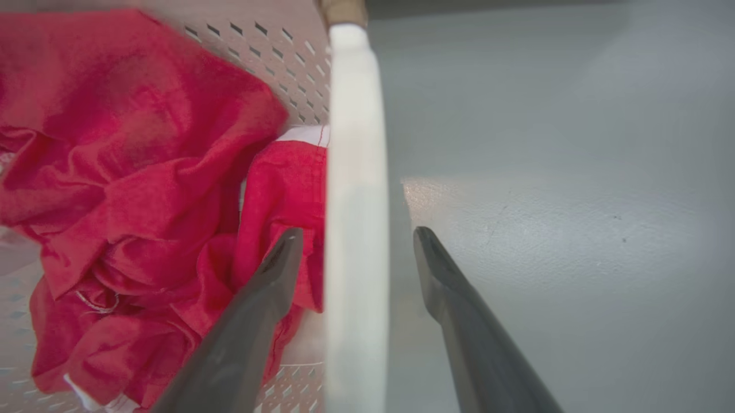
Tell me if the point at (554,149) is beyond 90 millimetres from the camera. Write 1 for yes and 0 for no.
1
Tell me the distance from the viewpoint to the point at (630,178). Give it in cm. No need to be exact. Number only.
18
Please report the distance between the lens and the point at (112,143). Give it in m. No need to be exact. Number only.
0.13
